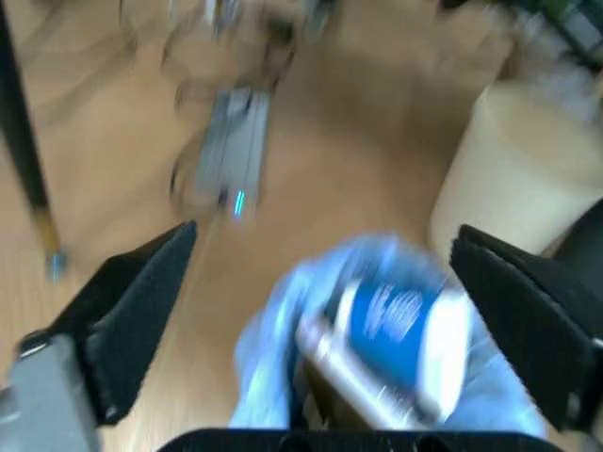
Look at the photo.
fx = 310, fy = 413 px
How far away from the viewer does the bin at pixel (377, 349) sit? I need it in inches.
12.0 inches.
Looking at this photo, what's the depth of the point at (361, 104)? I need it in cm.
Roughly 94.7 centimeters.
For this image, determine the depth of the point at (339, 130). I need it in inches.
The depth is 34.0 inches.
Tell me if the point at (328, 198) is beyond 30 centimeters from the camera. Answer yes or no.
yes
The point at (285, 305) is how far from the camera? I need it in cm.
Around 29.3 centimeters.
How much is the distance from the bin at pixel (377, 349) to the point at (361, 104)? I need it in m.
Around 0.754 meters.
